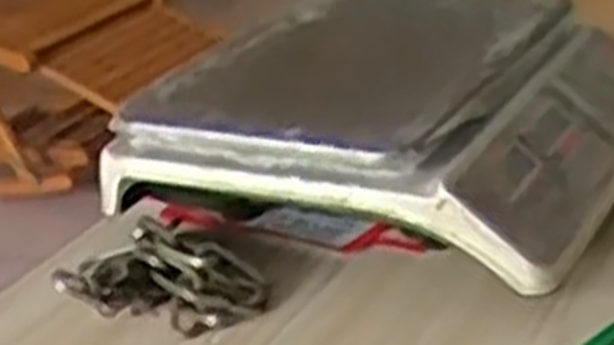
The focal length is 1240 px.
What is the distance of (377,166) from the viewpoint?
746 millimetres

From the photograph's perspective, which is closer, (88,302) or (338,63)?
(88,302)

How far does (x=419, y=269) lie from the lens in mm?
821

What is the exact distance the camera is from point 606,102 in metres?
0.90

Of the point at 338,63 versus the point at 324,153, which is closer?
the point at 324,153

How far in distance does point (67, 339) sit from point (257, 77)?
0.25 metres

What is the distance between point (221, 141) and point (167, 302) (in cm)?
10.6

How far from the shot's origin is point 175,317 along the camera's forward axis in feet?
2.54

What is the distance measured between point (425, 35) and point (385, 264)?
228mm

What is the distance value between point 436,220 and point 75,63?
1994mm

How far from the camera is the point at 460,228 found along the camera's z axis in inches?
29.04

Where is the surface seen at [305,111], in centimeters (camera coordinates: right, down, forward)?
(-0.1, -4.3, 87.4)

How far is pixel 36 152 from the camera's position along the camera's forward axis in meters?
2.52

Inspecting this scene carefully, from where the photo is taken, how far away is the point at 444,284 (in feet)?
2.60

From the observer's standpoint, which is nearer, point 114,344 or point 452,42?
point 114,344

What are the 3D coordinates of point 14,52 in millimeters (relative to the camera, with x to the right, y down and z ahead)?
(-563, -232, 2452)

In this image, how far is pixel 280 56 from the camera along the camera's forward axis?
91.1 cm

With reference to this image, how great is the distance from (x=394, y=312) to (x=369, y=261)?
0.145ft

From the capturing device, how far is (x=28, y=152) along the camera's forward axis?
8.276ft

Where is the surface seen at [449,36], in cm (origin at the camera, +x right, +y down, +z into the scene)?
(10.9, -10.4, 95.3)

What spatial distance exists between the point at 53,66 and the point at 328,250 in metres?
1.86
